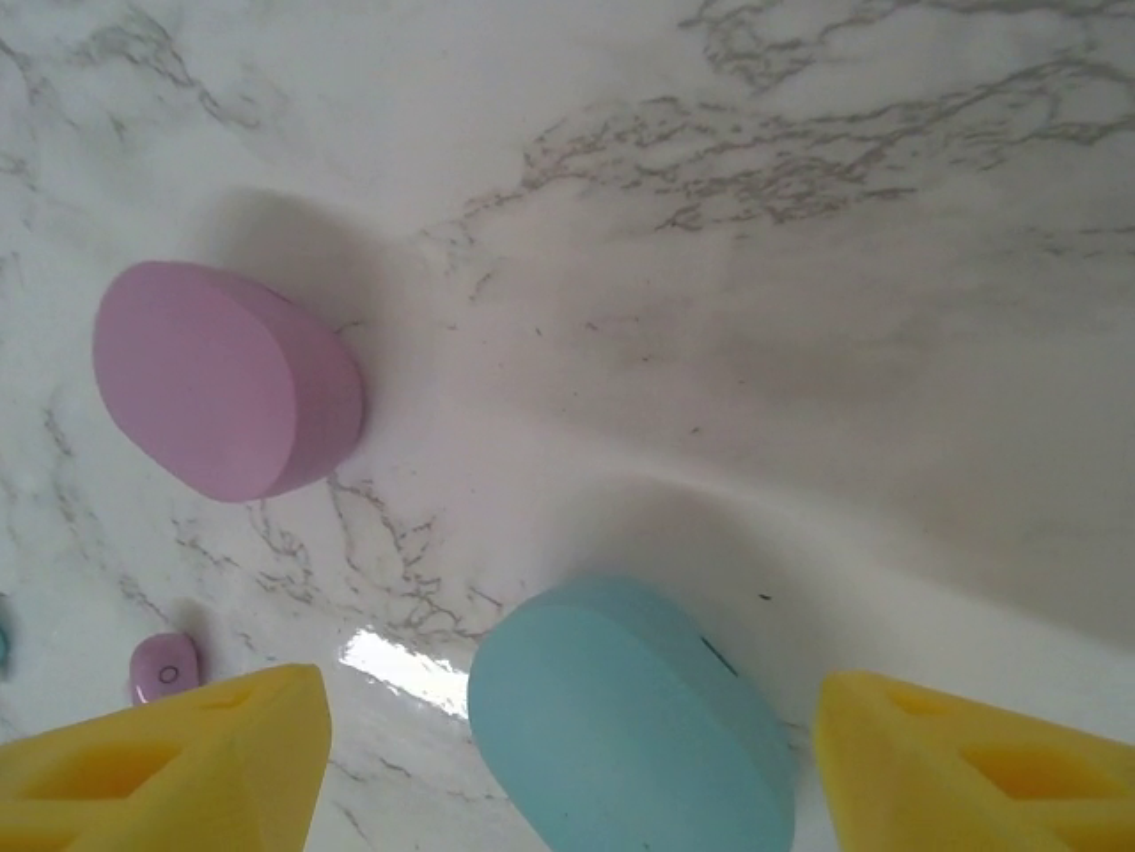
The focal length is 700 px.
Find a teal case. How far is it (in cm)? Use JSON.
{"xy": [630, 719], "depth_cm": 10.8}
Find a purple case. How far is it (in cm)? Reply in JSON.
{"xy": [222, 378], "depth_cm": 13.4}
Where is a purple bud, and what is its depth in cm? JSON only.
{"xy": [164, 666], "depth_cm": 17.2}
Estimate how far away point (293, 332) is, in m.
0.135
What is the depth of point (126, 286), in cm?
14.3
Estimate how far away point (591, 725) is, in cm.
11.0
